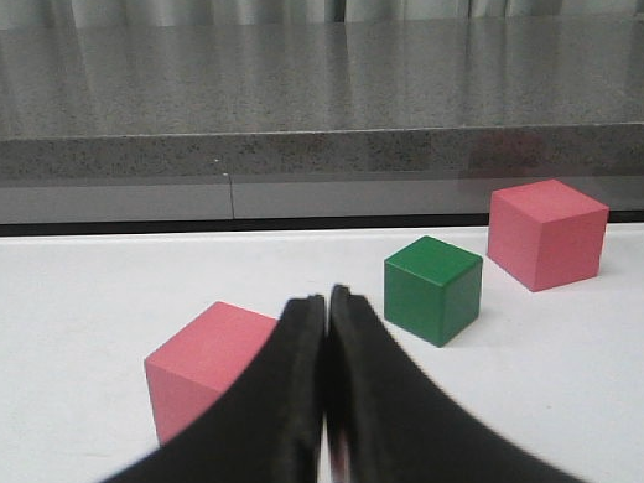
The camera is separated from the pink cube near (207, 365) by 310 millimeters.
The range from the camera to the surface at (393, 465) is 61 millimeters.
In camera coordinates, the green cube near (431, 290) has a depth of 395 millimeters.
